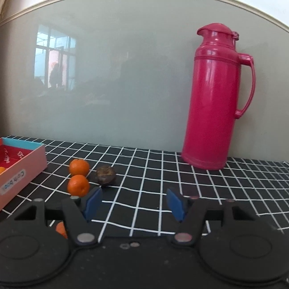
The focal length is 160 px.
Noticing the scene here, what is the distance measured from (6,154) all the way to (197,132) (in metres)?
0.526

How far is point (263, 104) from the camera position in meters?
0.450

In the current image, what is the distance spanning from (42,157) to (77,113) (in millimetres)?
234

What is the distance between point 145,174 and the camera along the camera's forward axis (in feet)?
1.197

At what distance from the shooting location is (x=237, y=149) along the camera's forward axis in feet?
1.667

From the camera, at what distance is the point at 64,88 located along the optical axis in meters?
0.488

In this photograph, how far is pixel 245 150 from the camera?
50.6cm

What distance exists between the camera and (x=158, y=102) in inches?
19.02

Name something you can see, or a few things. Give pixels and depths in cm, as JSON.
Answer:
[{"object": "tall pink thermos", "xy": [217, 100], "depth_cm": 36.1}, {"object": "dark fruit", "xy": [104, 174], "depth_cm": 30.7}]

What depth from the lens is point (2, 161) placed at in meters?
0.321

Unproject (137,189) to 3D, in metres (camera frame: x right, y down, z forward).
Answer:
(-0.012, 0.086, 0.312)

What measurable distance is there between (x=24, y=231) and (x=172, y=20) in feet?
1.835

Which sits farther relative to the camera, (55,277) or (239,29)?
(239,29)

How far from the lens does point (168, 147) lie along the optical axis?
1.717 feet

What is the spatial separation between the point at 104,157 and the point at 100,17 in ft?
1.465

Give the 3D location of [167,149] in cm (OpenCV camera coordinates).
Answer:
(7.3, 1.4, 52.4)

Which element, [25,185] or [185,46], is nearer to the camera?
[25,185]

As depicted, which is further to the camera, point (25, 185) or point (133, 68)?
point (133, 68)
